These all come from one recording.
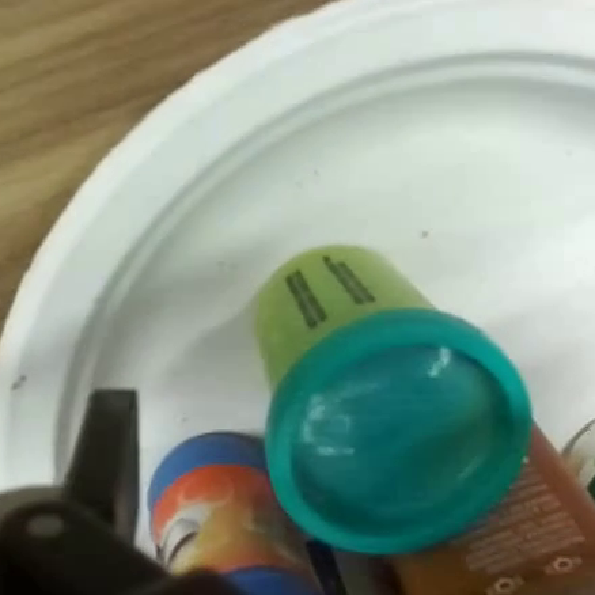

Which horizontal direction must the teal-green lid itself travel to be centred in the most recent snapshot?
left
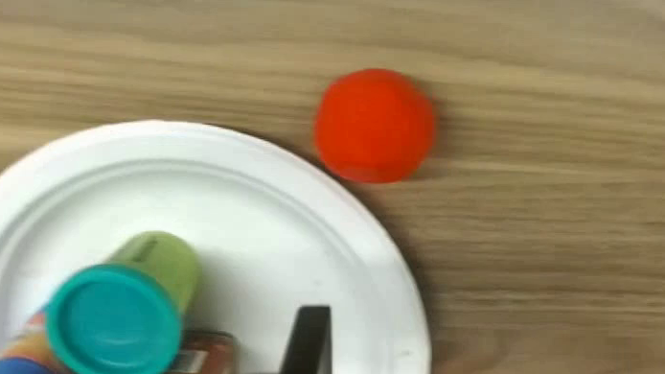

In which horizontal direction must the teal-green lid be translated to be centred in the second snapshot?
right
